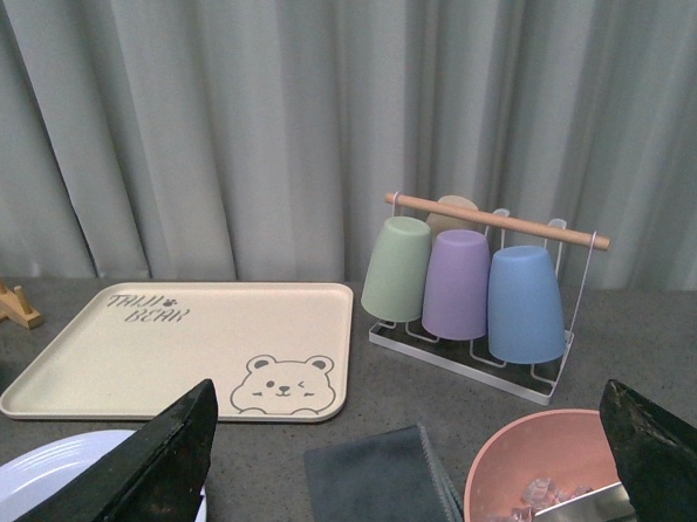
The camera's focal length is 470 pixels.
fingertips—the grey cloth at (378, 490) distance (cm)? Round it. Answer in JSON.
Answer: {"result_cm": 34}
